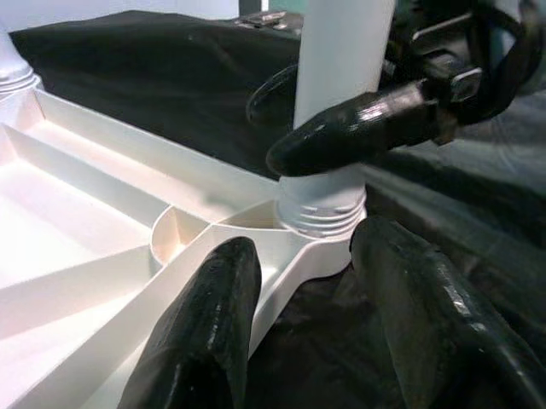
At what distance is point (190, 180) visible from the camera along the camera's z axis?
0.805 ft

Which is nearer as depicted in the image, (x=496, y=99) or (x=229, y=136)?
(x=496, y=99)

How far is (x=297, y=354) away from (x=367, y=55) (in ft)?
0.407

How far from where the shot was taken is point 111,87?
0.341 metres

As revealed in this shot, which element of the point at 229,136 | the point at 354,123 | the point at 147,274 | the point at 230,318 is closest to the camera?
the point at 230,318

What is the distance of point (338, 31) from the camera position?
12.1 cm

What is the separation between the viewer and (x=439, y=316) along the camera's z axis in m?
0.060

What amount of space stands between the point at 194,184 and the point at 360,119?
0.150 metres

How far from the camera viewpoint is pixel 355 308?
0.553 feet

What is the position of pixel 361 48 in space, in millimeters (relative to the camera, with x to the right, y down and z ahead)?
(30, -55, 123)

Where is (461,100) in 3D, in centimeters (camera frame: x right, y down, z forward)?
(7.0, -3.9, 13.1)

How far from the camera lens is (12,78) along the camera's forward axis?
0.302 meters

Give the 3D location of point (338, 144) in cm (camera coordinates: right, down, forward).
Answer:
(2.3, -2.2, 12.7)

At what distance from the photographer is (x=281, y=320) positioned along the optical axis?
0.163 meters

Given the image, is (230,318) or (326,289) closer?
(230,318)

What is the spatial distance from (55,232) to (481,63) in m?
0.236

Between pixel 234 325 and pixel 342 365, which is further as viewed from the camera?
pixel 342 365

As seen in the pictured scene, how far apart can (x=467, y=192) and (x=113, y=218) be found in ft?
0.772

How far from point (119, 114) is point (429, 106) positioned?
27.8 cm

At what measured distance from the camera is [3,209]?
221mm

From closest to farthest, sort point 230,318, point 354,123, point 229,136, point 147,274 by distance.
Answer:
point 230,318 → point 354,123 → point 147,274 → point 229,136

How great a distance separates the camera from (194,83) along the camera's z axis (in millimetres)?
338

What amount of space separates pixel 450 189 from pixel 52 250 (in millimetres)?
256
